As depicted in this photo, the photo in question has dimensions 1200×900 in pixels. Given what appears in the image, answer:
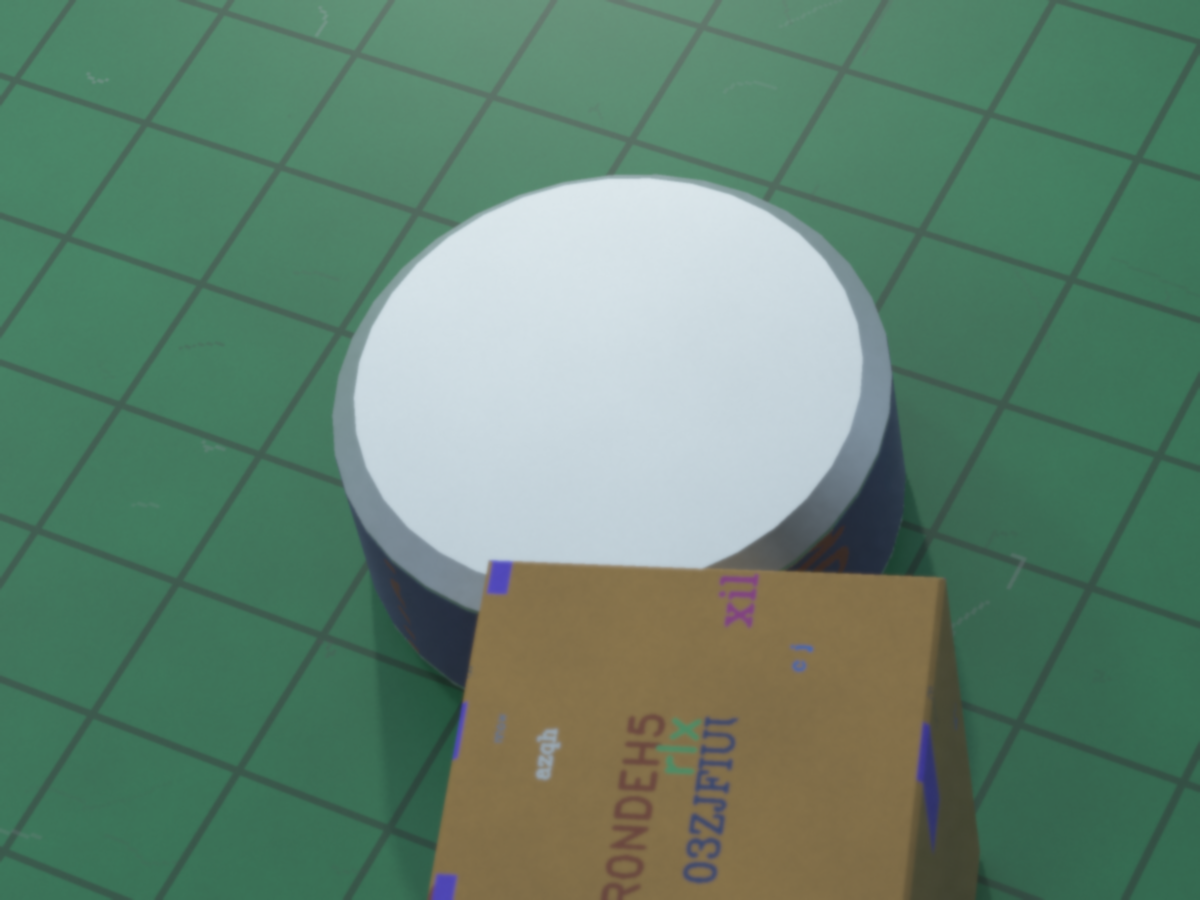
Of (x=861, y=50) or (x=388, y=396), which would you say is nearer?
(x=388, y=396)

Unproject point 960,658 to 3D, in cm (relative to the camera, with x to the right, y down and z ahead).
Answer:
(5.4, 3.1, 69.1)

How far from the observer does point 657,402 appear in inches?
26.90

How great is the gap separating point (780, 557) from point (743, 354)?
1.40 inches

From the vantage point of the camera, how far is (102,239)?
76.2 centimetres

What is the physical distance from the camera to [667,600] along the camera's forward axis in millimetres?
616

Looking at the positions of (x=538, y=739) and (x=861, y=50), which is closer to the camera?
(x=538, y=739)

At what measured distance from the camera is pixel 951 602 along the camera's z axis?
0.698 meters

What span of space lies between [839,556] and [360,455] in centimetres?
7.3

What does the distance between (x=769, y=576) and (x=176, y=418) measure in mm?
154

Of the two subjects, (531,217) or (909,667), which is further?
(531,217)

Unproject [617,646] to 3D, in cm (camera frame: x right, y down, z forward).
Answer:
(0.2, 2.6, 61.3)

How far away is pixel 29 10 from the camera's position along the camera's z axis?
79.4cm

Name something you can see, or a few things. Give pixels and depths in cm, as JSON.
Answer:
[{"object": "can", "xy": [615, 401], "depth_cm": 68.4}]

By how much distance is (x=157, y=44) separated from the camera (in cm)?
78.6

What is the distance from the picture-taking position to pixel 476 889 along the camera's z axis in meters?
0.593

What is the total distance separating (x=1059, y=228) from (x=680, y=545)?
4.15 inches

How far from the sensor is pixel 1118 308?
72.6cm
